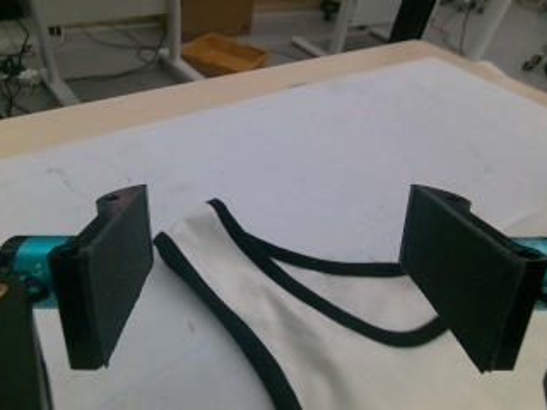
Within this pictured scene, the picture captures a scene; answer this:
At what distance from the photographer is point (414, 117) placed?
0.416 m

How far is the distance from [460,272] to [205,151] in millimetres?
252

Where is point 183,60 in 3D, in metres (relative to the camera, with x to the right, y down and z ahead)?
(-0.424, -0.681, 1.716)

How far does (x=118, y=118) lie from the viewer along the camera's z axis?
32.8cm

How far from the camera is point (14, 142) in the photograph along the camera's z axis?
288 millimetres

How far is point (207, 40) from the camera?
177.7 centimetres

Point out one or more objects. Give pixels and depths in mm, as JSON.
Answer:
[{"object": "black-edged strap", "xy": [224, 257], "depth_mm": 233}, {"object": "white mat", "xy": [359, 128], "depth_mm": 376}]

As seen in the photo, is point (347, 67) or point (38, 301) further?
point (347, 67)

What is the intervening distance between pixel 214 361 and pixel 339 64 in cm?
44.0

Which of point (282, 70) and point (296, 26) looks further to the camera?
point (296, 26)

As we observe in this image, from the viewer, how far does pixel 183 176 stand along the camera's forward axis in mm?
281

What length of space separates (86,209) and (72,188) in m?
0.025

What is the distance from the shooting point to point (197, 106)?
36.5cm

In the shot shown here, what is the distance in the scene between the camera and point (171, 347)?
0.609 feet

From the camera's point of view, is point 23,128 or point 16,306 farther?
point 23,128

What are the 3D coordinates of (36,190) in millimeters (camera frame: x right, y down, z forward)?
(-166, -10, 246)

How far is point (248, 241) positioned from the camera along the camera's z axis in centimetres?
23.2

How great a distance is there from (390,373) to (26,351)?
0.615 feet
